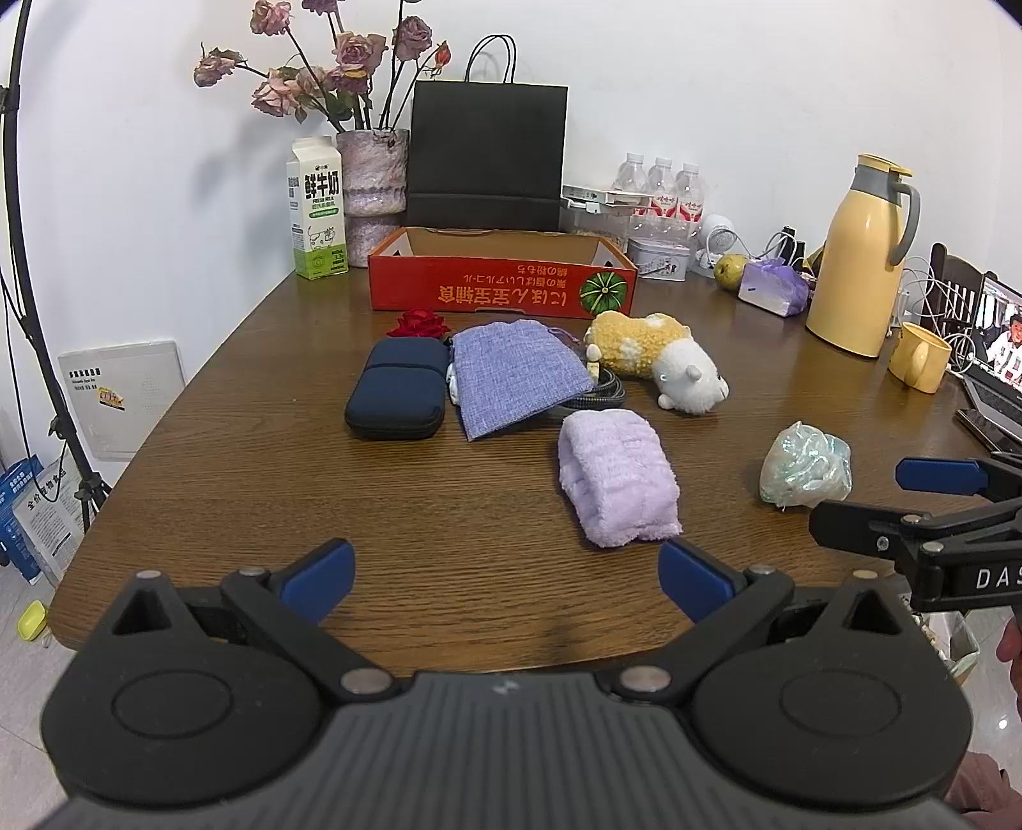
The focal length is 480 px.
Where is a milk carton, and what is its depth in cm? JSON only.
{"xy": [313, 165], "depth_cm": 60.7}
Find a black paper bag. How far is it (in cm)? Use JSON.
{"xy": [487, 145], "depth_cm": 67.5}
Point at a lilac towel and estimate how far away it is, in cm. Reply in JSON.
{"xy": [619, 482], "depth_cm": 25.2}
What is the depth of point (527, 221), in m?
0.74
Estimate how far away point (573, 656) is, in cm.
20.1
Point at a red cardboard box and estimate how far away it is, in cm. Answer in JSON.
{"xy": [530, 272], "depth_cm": 54.1}
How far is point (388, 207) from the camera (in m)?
0.70
